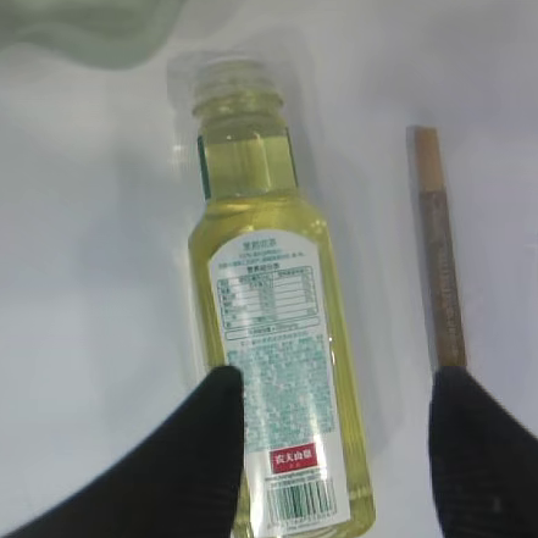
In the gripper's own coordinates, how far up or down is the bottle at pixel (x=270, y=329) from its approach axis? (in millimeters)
39 down

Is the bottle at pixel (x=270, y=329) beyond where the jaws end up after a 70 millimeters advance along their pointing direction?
Yes

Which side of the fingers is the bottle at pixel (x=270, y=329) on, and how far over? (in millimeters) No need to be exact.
25 to the left

